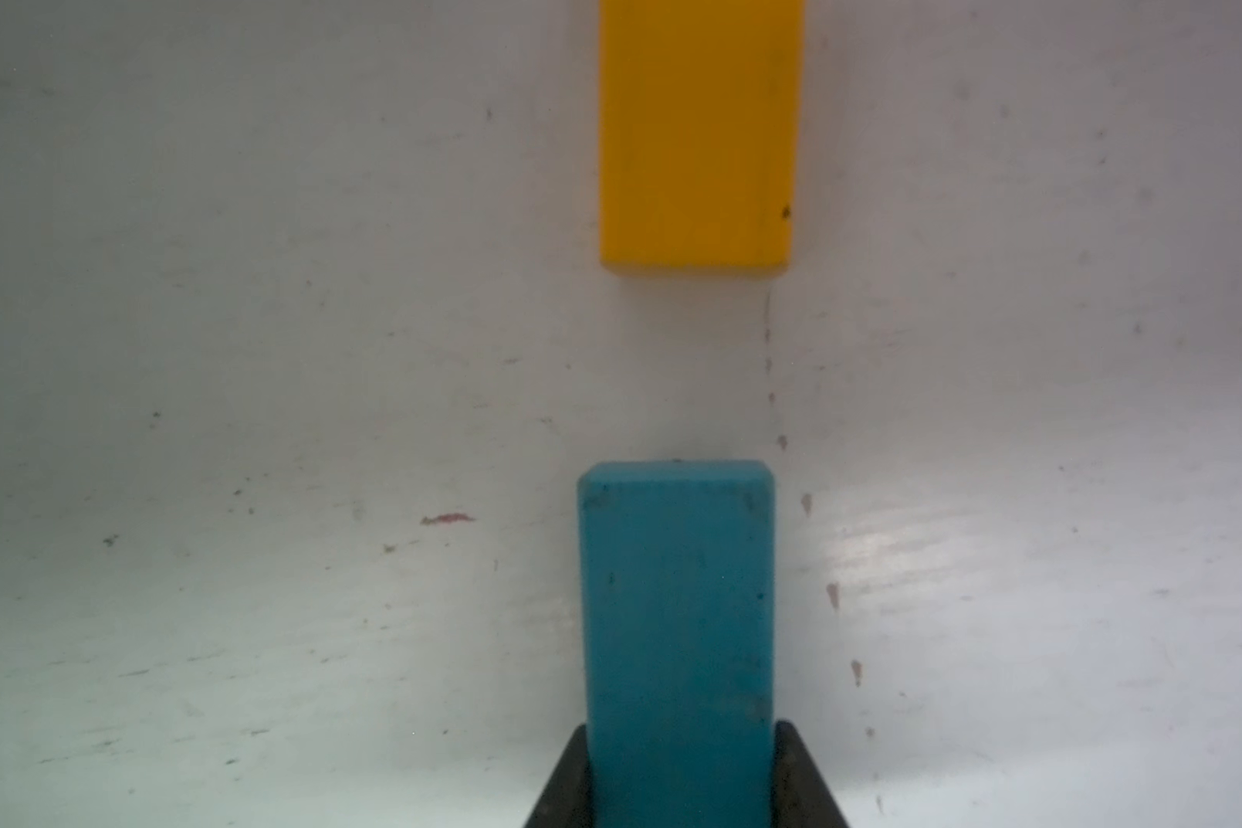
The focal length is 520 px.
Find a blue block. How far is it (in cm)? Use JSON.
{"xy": [692, 805], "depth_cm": 8.1}
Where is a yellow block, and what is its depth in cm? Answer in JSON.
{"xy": [698, 130], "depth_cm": 7.4}
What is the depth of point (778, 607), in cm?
10.3
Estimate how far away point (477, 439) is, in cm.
9.7
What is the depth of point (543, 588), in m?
0.103
